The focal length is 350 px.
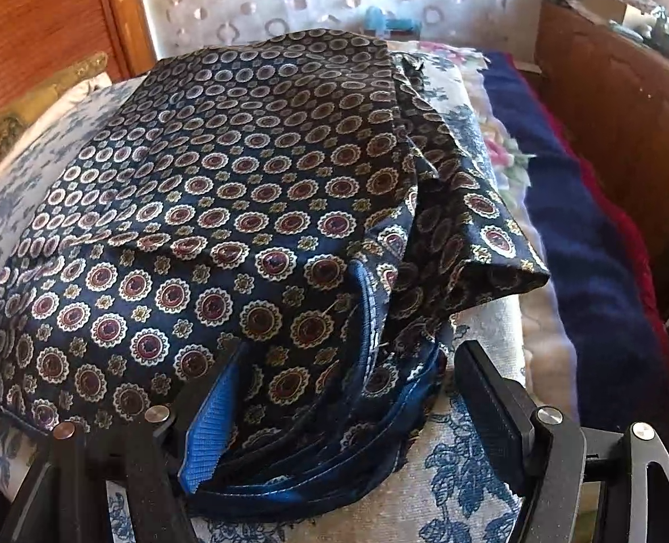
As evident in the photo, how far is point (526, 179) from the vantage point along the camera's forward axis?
0.578 metres

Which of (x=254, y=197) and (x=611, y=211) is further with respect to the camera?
(x=611, y=211)

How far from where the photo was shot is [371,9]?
5.101 ft

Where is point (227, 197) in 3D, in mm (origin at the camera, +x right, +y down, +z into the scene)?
(-54, -36, 165)

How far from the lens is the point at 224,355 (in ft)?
0.339

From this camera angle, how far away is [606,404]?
30.5 cm

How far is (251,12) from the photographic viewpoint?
1627 millimetres

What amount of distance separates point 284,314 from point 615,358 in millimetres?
447

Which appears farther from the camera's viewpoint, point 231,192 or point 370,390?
point 231,192

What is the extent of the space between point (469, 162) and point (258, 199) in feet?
0.331

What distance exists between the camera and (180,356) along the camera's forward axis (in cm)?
11.6

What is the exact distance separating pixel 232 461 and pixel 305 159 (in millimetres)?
145

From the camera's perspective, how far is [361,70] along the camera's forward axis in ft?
0.712

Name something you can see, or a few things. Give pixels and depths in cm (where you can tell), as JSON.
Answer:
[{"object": "wooden headboard", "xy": [21, 2]}, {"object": "dark blue blanket", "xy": [577, 240], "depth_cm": 46.7}]

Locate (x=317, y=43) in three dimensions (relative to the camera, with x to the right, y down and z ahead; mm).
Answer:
(-17, -192, 249)

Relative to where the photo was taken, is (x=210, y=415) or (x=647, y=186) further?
(x=647, y=186)

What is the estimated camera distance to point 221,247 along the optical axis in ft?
0.455

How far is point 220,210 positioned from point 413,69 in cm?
21.8
